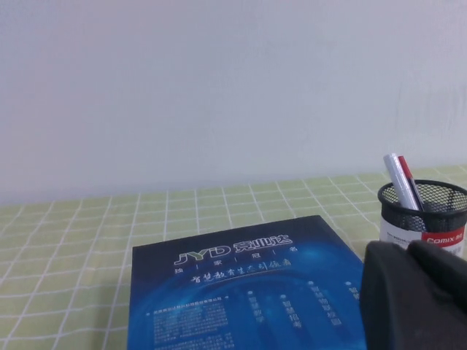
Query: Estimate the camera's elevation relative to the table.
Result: 288 mm.
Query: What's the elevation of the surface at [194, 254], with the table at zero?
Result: 60 mm.
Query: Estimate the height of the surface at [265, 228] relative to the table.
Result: 66 mm.
